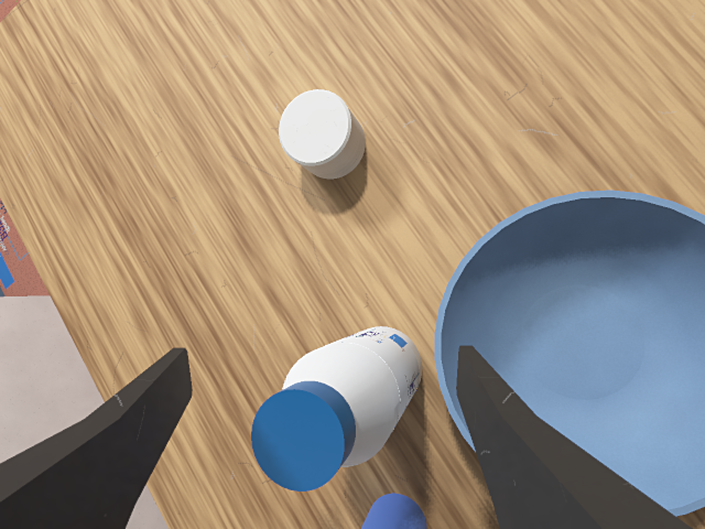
Compute the depth of the spot at pixel (589, 218) in camera coordinates. Give it in cm. Round it. Return JSON. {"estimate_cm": 21}
If you measured straight from the bottle at (336, 408) to the cylinder at (322, 135) with a ruler, what would you get? Give it in cm. Round it. Return JSON. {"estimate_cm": 15}
Estimate the real-world distance between the spot at pixel (220, 53) and the bowl at (594, 331). Give it in cm. Round it. Return JSON. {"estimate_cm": 28}
Pick the nearer of the bowl at (594, 331) and the bottle at (336, 408). Return JSON. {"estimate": "bottle"}
For the log: distance between the spot at pixel (444, 518) and the spot at pixel (589, 218)? Give it in cm. Round it. Return JSON. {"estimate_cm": 17}
The cylinder at (322, 135) — depth? Give it in cm. Round it. Return JSON. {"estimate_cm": 24}
How far from the camera would you say the spot at pixel (106, 360) is? Give it in cm. Round it. Return JSON. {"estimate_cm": 31}
